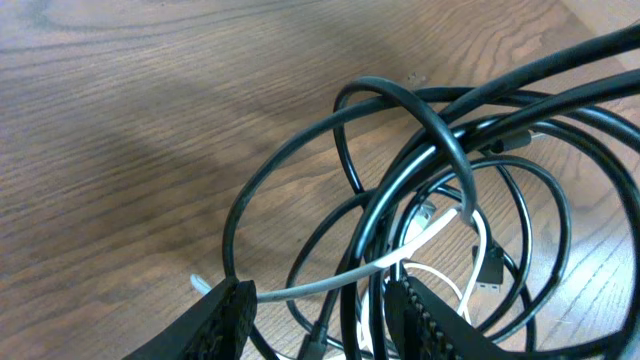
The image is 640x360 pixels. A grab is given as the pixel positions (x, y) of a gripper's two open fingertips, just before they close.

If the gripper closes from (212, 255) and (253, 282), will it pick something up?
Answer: No

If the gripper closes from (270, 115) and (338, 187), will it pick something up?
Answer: Yes

